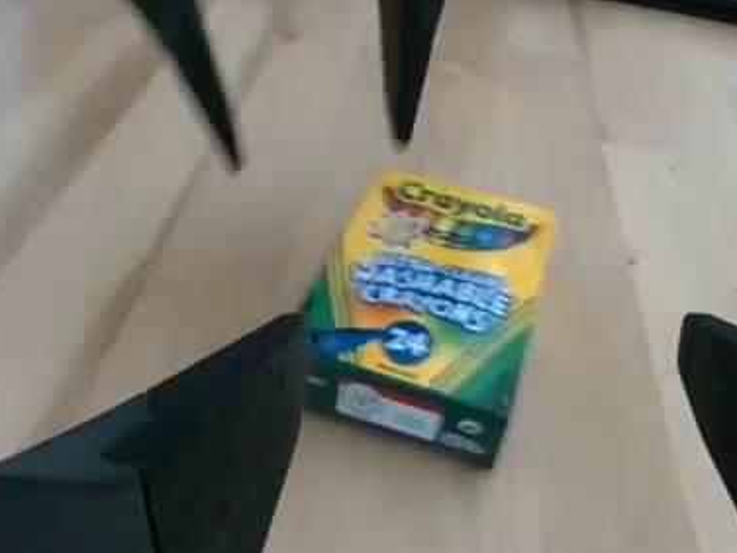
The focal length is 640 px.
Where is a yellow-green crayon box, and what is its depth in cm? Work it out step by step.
Position in the image: (430, 314)
Edges: (312, 284), (528, 341)
Apparent span = √((528 - 312)² + (341 - 284)²) = 223 px
Real span ≈ 6.9 cm
Distance = focal length · real span / apparent span = 640 · 6.9 / 223 = 19.8 cm
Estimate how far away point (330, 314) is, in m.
0.19
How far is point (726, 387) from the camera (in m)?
0.09
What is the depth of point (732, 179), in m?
0.33
